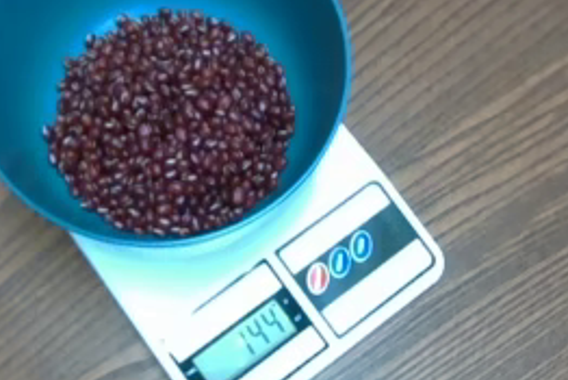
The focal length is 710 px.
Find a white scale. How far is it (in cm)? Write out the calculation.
Location: (254, 302)
Endpoints: (148, 342), (384, 177)
Size in the image = sqrt((384 - 148)^2 + (342 - 177)^2) = 288 px
Real size ≈ 15.0 cm
Depth = focal length * real size / size in the image = 710 * 15.0 / 288 = 37.0 cm
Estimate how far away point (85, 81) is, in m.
0.360
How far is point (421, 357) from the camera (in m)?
0.372
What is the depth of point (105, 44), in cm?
36.6
